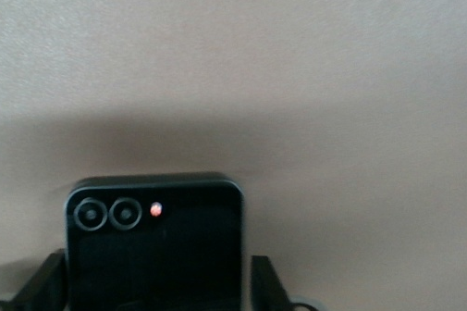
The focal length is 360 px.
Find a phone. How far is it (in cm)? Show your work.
Position in the image: (155, 253)
Opposite edges: (67, 261), (241, 261)
Size in the image = 241 - 67 = 174 px
Real size ≈ 6.7 cm
Depth = focal length · real size / size in the image = 360 · 6.7 / 174 = 13.9 cm
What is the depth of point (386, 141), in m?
0.171
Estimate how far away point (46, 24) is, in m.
0.138
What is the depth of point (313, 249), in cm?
17.1
